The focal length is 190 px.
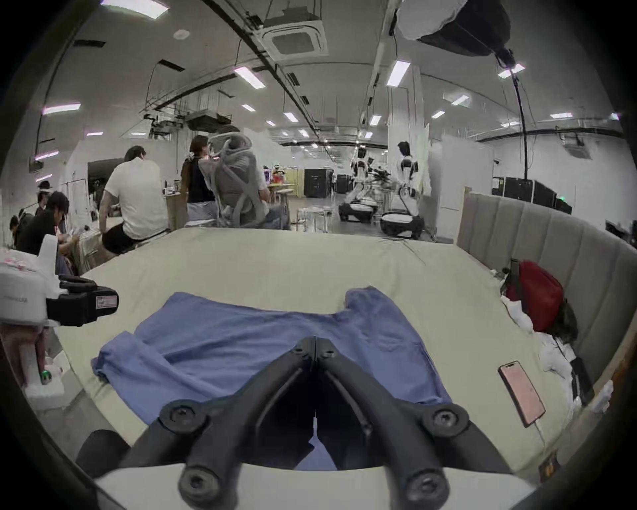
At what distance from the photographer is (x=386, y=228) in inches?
112.15

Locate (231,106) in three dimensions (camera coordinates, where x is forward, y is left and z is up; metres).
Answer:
(5.284, 3.357, 5.718)

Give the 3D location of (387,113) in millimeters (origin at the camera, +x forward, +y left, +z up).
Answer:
(5043, -2372, 4912)

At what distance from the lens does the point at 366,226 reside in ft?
11.14

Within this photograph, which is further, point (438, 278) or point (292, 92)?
point (292, 92)

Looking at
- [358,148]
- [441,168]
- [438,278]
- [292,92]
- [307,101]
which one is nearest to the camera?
[438,278]

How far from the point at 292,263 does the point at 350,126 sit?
313.89 inches

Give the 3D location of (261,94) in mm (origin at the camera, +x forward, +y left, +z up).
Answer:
(4970, 2033, 5755)

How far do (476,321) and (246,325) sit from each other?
0.58m

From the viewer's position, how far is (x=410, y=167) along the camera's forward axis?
2390 millimetres

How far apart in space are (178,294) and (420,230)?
9.882ft

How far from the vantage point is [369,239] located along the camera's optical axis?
3.319 ft

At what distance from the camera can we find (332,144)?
6840 millimetres

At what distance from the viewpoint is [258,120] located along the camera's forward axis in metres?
6.15

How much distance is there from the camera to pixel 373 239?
3.326 feet

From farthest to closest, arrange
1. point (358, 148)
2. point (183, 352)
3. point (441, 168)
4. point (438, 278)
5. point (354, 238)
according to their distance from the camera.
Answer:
point (358, 148) → point (441, 168) → point (354, 238) → point (438, 278) → point (183, 352)

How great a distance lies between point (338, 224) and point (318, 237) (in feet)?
8.33

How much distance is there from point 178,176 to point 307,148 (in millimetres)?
5358

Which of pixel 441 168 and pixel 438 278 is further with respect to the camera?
pixel 441 168

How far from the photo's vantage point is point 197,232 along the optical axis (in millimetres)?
1087

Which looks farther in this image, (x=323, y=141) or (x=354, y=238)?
(x=323, y=141)

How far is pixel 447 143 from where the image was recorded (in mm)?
2126

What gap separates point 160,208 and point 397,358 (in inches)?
67.02
